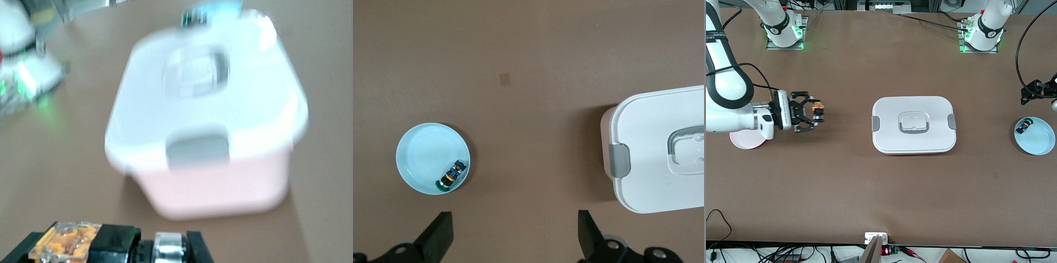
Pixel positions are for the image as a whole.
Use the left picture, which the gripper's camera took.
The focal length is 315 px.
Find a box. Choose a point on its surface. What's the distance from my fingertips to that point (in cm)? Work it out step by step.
Where the fingertips would meet: at (117, 244), depth ≈ 16.4 cm
Box: at (217, 130), depth ≈ 35.0 cm
Ahead = object depth − fingertip depth = 35.0 − 16.4 = 18.6 cm
Right of the fingertips ≈ 9.9 cm
Down from the fingertips ≈ -6.1 cm
Total distance = √(ahead² + right² + down²) = √(18.6² + 9.9² + (-6.1)²) = 21.9 cm
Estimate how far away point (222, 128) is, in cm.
34.9
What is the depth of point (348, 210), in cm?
38.0
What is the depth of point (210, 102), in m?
0.393
